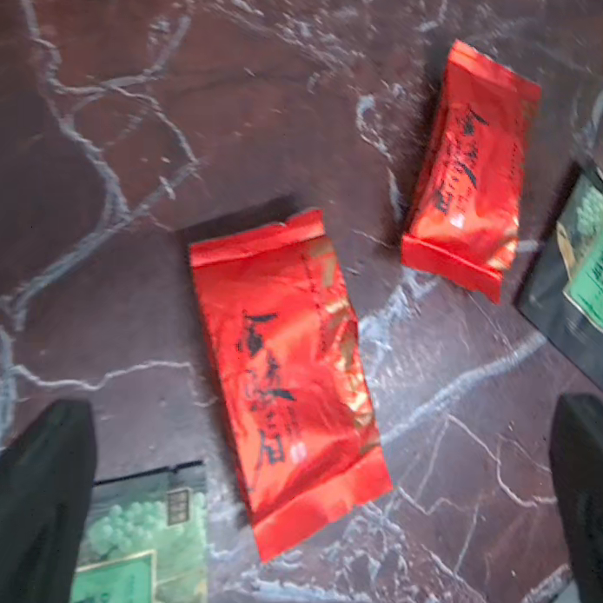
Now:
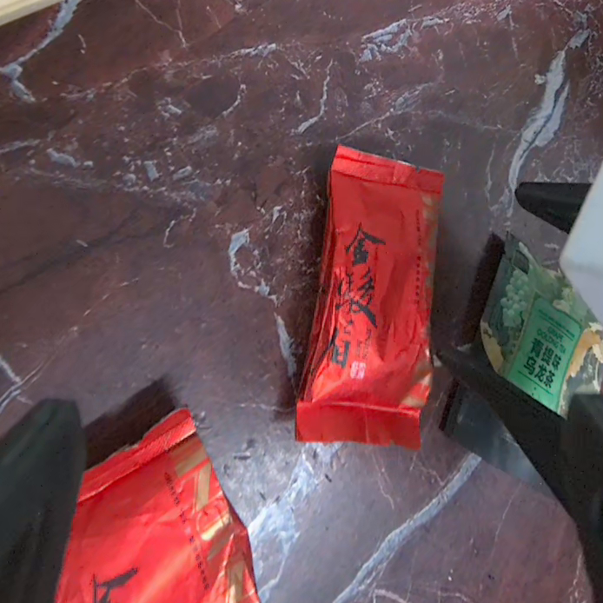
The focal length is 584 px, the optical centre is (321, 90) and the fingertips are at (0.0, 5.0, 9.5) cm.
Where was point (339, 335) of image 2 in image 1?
[444, 187]
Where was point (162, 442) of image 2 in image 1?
[298, 233]
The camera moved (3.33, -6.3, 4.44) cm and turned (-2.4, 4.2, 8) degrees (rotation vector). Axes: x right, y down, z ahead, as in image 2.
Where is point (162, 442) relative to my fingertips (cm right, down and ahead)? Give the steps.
Same point in image 1: (298, 233)
Lens distortion: small
With the camera's turn undone = (298, 233) rotated by (2.4, -4.2, -8) degrees = (274, 213)
Parallax in y = 213 - 442 = -229 px
Pixels from centre = 213 - 90 = 123 px
Depth = (focal length * move down - pixels from centre * move ahead) / parallax = (584 * (-6.3) - 123 * 4.44) / (-229) = (-3679.2 - 546.12) / (-229) = -4225.32 / (-229) = 18.5 cm
Right of the camera: about -5.1 cm
Down from the camera: about 10.5 cm
From the fingertips = (right, down, depth) - fingertips = (-5.1, 10.5, 18.5) - (0.0, 5.0, 9.5) = (-5.1, 5.5, 9.0) cm
Between the fingers? no
